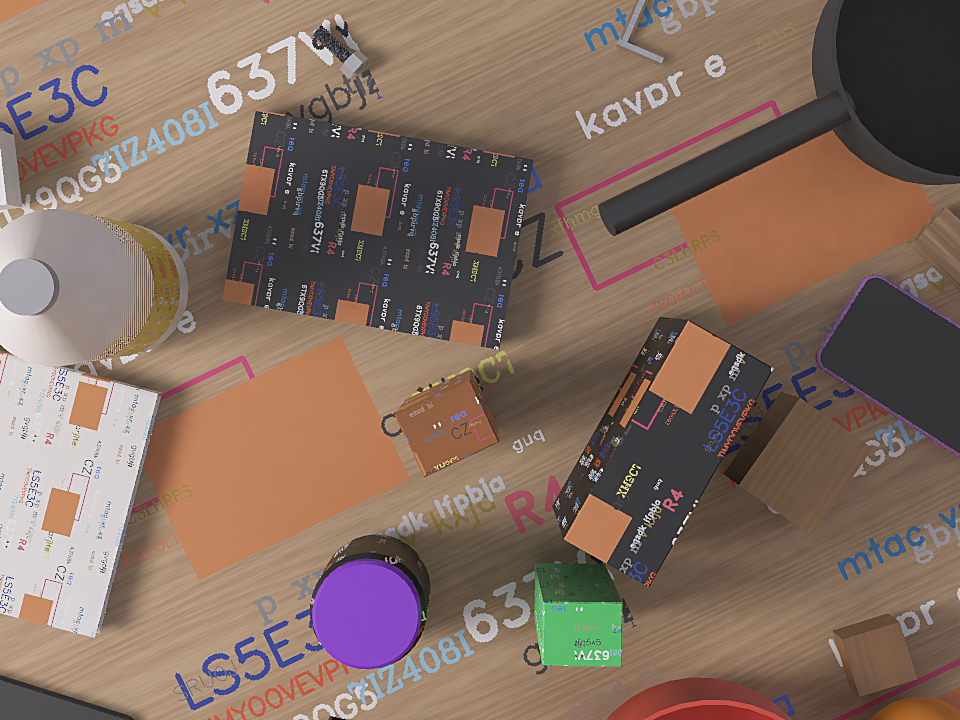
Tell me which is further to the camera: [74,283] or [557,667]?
[557,667]

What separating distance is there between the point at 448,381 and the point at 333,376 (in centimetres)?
8.8

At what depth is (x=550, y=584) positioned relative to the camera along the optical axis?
4.424 ft

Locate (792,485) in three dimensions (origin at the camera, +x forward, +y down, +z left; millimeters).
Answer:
(1368, 79, -196)

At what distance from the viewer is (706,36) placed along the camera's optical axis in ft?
4.747

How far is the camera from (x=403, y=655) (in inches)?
53.07

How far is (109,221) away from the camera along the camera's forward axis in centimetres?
128.3

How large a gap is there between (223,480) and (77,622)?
0.133 meters

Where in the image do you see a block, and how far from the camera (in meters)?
(797, 461), 1.368 meters

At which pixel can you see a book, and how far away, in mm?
[377, 229], 1428 mm

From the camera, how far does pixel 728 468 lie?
144.9cm

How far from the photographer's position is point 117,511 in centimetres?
143.6

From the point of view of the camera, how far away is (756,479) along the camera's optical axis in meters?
1.368

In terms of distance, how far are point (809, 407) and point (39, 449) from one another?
501mm

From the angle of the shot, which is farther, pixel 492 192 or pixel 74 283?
pixel 492 192

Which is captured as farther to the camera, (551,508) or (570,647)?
(551,508)

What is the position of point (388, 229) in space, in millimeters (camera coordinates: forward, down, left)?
(1428, -85, 60)

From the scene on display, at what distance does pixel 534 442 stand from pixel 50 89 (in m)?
0.398

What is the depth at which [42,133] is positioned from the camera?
144.8cm
